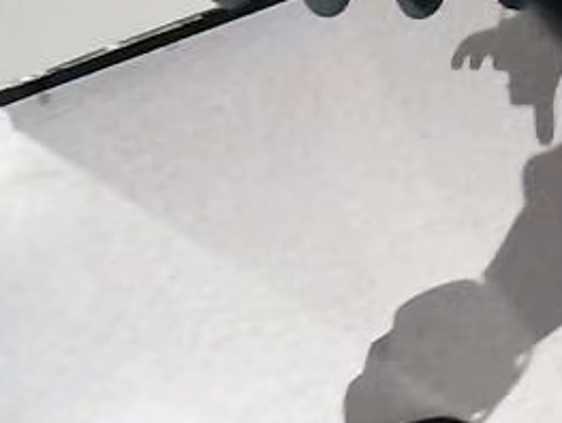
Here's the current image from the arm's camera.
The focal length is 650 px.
### Checking: how far is the spot at pixel (129, 195) from my camera right now?
approx. 65.9 centimetres

### How far does the camera sit from the spot at pixel (167, 131)?
approx. 67.8 centimetres

### Guess how far the spot at pixel (535, 291) is from the lens.
approx. 58.7 centimetres

### whats closer to the camera the spot at pixel (402, 257) or the spot at pixel (150, 48)
the spot at pixel (402, 257)

### Please give distance of the spot at pixel (167, 131) from the spot at pixel (150, 48).
approx. 9.7 centimetres

### What's the distance from my viewpoint to the spot at pixel (293, 146)?
approx. 66.2 centimetres

### What is the Euclidean distance between the spot at pixel (129, 195) and the spot at pixel (293, 146)?
approx. 16.5 centimetres

